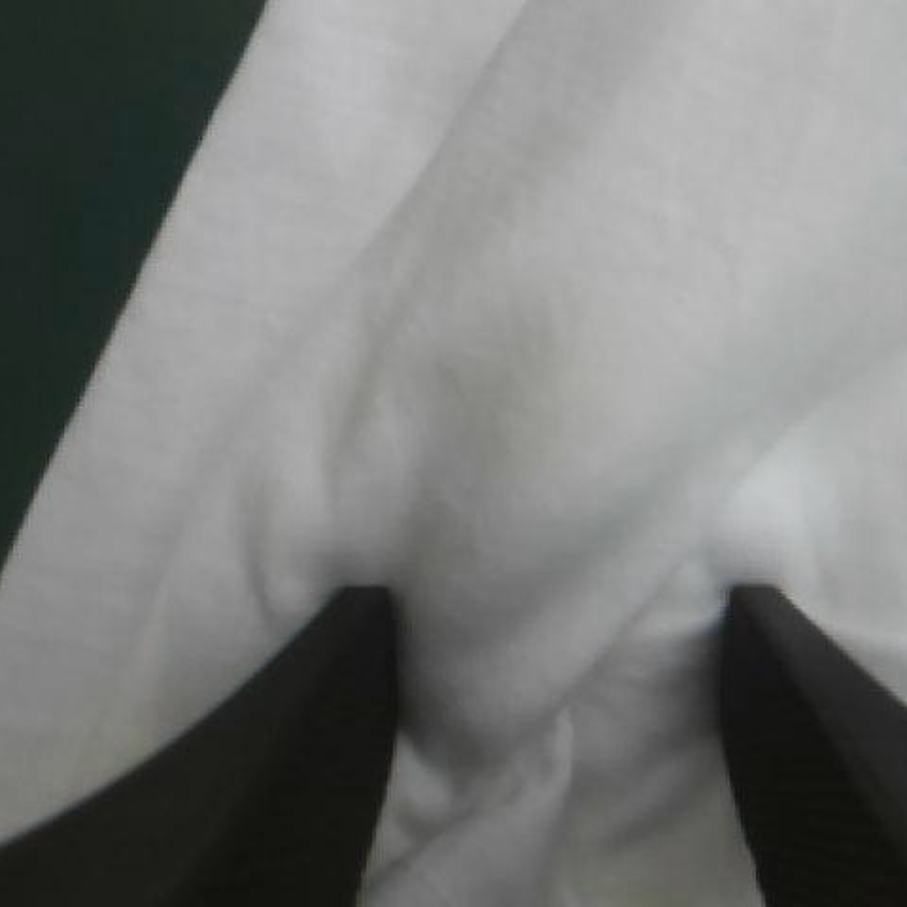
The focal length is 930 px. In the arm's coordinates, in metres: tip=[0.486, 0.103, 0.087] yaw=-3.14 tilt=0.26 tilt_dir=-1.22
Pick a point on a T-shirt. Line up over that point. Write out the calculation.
T-shirt: at (681, 284)
Where the gripper would land: (571, 652)
Error right in the image ≈ 0.015 m
Error up in the image ≈ 0.046 m
Image right, in the arm's axes = (cos(yaw), sin(yaw)) = (cos(-3.14), sin(-3.14)) = (-1.000, -0.002)
Image up, in the arm's axes = (-sin(yaw), cos(yaw)) = (0.002, -1.000)
Move = error right * image right + error up * image up = 0.015 * (-1.000, -0.002) + 0.046 * (0.002, -1.000) = (-0.015, -0.046) m
Goal = tip + move = (0.486, 0.103) + (-0.015, -0.046) = (0.471, 0.057) m
Distance to move = sqrt((-0.015)^2 + (-0.046)^2) = 0.048 m
Lined up before the move (within 0.02 m)? 0.048 >= 0.02, so no
